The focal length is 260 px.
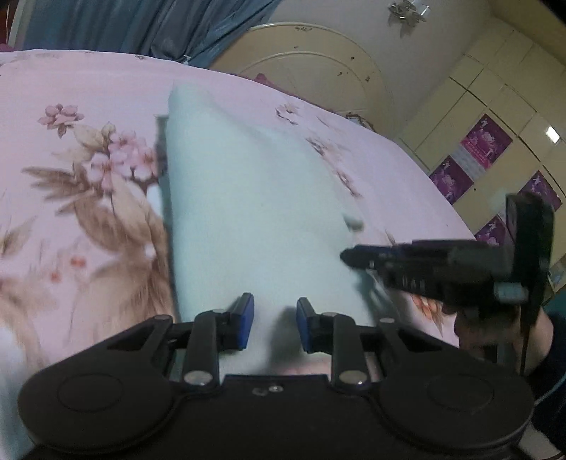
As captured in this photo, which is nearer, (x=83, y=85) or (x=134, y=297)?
(x=134, y=297)

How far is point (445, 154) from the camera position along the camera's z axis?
210.7 cm

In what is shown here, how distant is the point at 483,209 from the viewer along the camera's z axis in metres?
1.885

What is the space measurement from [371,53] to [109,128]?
2.097 m

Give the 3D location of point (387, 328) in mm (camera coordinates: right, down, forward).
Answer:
(41, 33, 89)

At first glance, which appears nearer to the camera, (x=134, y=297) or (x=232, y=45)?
(x=134, y=297)

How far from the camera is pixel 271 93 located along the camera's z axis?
0.515 metres

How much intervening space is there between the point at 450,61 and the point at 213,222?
2967mm

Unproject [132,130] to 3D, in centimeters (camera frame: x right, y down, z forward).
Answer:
(-14.7, -11.1, 21.9)

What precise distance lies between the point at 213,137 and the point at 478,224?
260.3 centimetres

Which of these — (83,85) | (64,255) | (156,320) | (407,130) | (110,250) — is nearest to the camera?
(156,320)

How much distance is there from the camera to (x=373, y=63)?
164.1 cm

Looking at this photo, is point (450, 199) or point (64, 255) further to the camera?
point (450, 199)

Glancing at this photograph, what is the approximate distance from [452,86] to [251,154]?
283.9 cm

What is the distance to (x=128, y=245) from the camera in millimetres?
151

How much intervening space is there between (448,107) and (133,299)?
2899mm

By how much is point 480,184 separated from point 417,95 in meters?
1.059

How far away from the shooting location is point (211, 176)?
18.3 centimetres

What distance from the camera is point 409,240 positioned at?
1.321 feet

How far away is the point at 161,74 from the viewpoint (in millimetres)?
330

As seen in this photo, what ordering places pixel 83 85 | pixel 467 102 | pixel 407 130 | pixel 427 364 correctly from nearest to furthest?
1. pixel 427 364
2. pixel 83 85
3. pixel 467 102
4. pixel 407 130

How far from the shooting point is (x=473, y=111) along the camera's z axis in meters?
1.770

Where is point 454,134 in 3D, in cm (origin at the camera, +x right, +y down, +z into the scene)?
(172.3, -103.4, 198.1)
